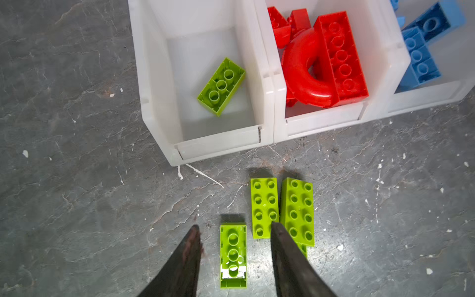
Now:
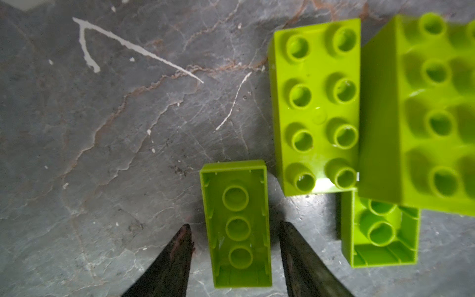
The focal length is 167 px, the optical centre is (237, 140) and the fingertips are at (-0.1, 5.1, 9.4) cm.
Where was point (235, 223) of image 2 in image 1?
[232, 252]
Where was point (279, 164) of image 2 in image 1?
[251, 225]
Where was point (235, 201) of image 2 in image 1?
[233, 241]
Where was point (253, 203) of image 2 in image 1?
[241, 242]
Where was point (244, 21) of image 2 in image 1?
[241, 167]
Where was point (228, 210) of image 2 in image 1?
[229, 245]
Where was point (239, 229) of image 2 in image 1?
[234, 255]
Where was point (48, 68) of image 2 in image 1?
[161, 175]
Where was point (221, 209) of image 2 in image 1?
[227, 244]
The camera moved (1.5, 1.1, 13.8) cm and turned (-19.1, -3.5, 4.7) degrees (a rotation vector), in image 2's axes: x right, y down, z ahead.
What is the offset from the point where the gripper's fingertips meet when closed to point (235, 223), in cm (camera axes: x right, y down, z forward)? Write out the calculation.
Match in image 1: (232, 252)
Lens distortion: small, but non-square pixels can throw off triangulation
Depth ≈ 8.5 cm
Right of the camera ≈ -0.1 cm
Down from the camera ≈ 3.9 cm
From the fingertips = (right, down, depth) - fingertips = (-0.1, 3.9, 8.5) - (-0.1, 5.1, 9.4) = (0.0, -1.2, -0.9) cm
Would the fingertips close on that exact spot? maybe
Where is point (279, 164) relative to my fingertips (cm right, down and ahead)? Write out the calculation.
Match in image 1: (251, 225)
Lens distortion: small, but non-square pixels can throw off triangulation
Depth ≈ 7.9 cm
Right of the camera = (x - centre x) * depth / focal length = (279 - 237) * 7.9 / 167 = 2.0 cm
Down from the camera = (y - centre y) * depth / focal length = (164 - 140) * 7.9 / 167 = 1.1 cm
From the fingertips = (right, down, depth) - fingertips = (2.0, 1.1, 7.9) - (-0.1, 5.1, 9.4) = (2.1, -4.0, -1.5) cm
Would the fingertips close on that exact spot? no
